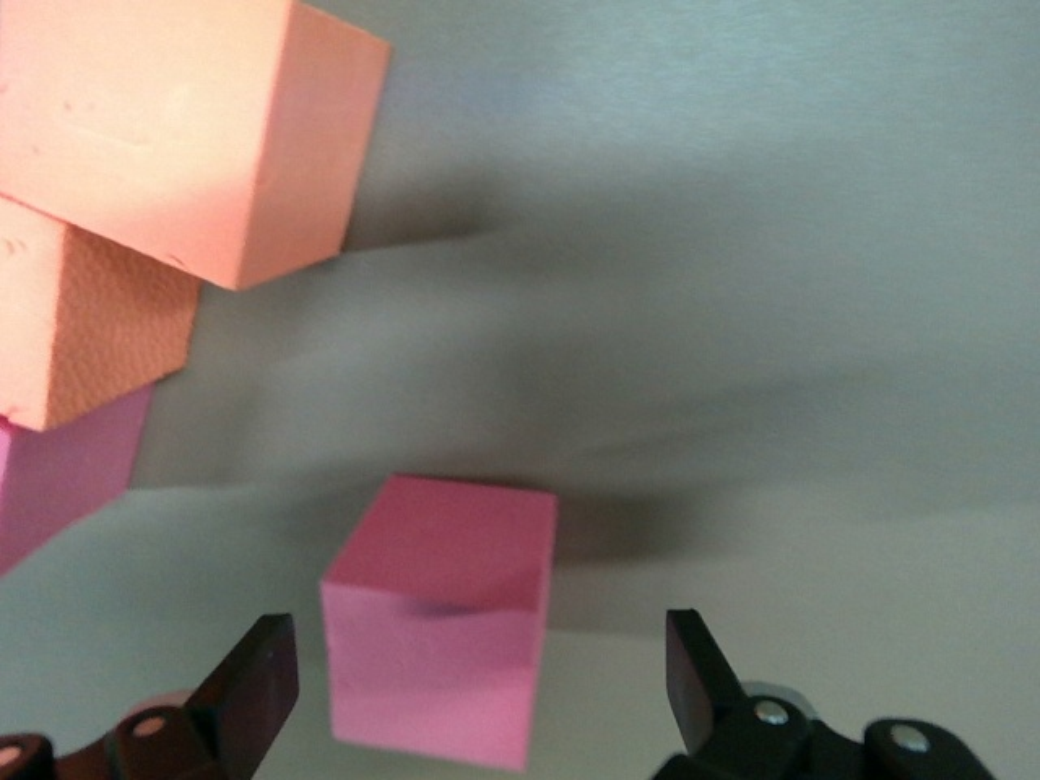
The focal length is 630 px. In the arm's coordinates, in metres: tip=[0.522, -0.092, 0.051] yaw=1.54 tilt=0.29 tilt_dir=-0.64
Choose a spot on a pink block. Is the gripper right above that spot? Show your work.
Pink block: at (434, 592)
Spot straight below the gripper: (487, 607)
Offset right in the picture ≈ -0.015 m
Offset up in the picture ≈ 0.004 m
Picture right, in the arm's axes = (cos(yaw), sin(yaw)) = (cos(1.54), sin(1.54)) = (0.031, 1.000)
Picture up, in the arm's axes = (-sin(yaw), cos(yaw)) = (-1.000, 0.031)
Move = offset right × picture right + offset up × picture up = -0.015 × (0.031, 1.000) + 0.004 × (-1.000, 0.031) = (-0.004, -0.015) m
Goal = tip + move = (0.522, -0.092) + (-0.004, -0.015) = (0.518, -0.107) m
Length of the move = √((-0.004)² + (-0.015)²) = 0.016 m
Lined up (within 0.02 m)? 0.016 < 0.02, so yes
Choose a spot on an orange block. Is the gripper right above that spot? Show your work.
Orange block: at (192, 130)
Spot straight below the gripper: (487, 607)
Offset right in the picture ≈ -0.058 m
Offset up in the picture ≈ 0.120 m
Picture right, in the arm's axes = (cos(yaw), sin(yaw)) = (cos(1.54), sin(1.54)) = (0.031, 1.000)
Picture up, in the arm's axes = (-sin(yaw), cos(yaw)) = (-1.000, 0.031)
Move = offset right × picture right + offset up × picture up = -0.058 × (0.031, 1.000) + 0.120 × (-1.000, 0.031) = (-0.122, -0.054) m
Goal = tip + move = (0.522, -0.092) + (-0.122, -0.054) = (0.400, -0.146) m
Length of the move = √((-0.122)² + (-0.054)²) = 0.133 m
Lined up (within 0.02 m)? 0.133 ≥ 0.02, so no
